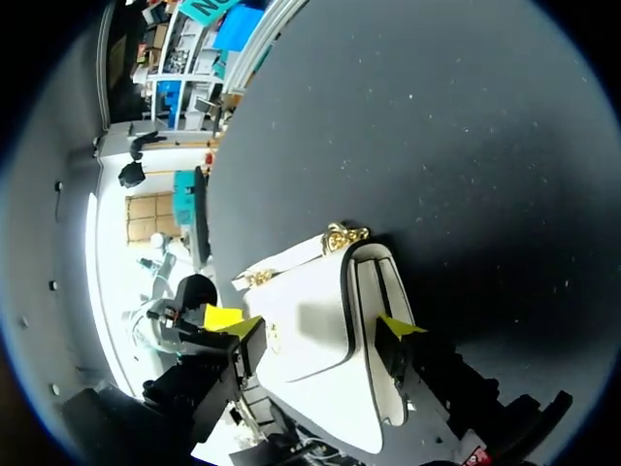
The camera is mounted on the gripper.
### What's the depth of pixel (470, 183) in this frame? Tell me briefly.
The camera is 8.2 cm from pixel (470, 183).

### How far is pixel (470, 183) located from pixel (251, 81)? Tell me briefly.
My estimate is 42.8 cm.

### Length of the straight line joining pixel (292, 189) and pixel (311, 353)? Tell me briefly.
My estimate is 15.8 cm.

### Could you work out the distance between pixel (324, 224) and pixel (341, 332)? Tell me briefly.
About 10.1 cm.

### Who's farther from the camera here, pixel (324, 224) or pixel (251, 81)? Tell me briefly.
Probably pixel (251, 81).

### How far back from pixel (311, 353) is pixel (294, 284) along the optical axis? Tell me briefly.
Pixel (294, 284) is 2.3 cm farther back.

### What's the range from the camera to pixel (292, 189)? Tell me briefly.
Pixel (292, 189) sits about 20.7 cm away.

